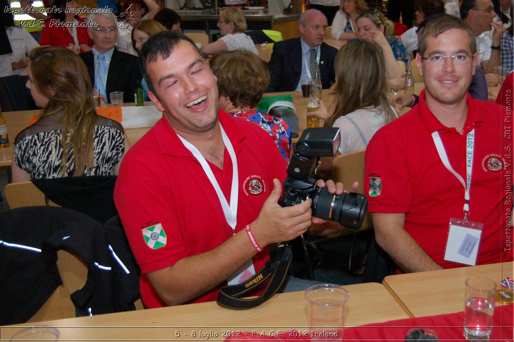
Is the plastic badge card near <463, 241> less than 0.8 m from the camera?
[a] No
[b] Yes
[a]
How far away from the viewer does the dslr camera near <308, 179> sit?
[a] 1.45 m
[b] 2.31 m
[a]
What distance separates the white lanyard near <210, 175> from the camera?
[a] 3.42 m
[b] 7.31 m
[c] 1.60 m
[c]
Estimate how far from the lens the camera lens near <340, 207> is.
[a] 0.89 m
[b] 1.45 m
[b]
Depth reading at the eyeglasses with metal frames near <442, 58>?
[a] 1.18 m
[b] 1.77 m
[b]
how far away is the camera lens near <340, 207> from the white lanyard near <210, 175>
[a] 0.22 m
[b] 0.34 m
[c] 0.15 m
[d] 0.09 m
[b]
